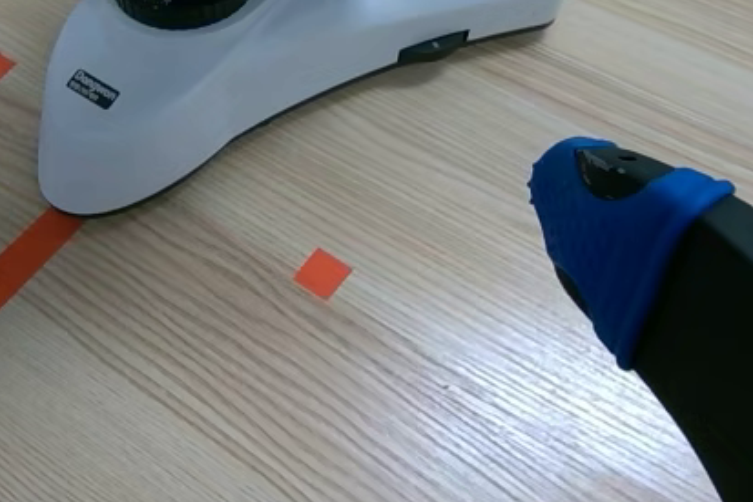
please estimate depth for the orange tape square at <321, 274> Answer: 31.4 cm
